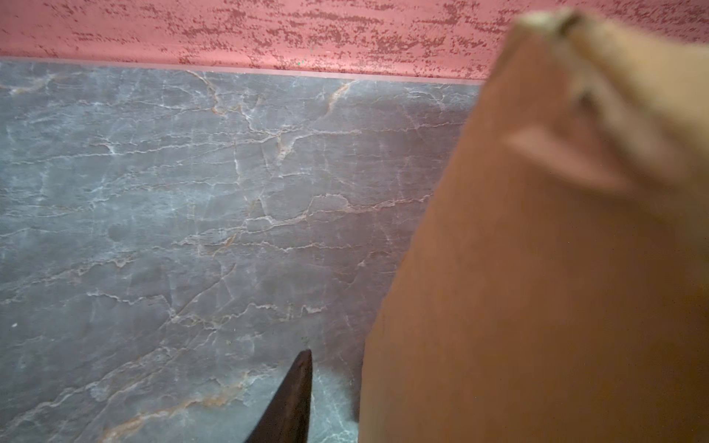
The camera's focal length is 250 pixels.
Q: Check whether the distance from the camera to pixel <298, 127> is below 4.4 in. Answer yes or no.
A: No.
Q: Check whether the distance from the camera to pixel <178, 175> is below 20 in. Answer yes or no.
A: Yes.
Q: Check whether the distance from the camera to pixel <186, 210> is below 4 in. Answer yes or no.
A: No.
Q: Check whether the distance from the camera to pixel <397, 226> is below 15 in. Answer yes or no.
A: Yes.
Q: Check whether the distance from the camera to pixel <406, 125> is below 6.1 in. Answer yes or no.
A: No.
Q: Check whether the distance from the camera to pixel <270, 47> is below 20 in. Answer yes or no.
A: Yes.
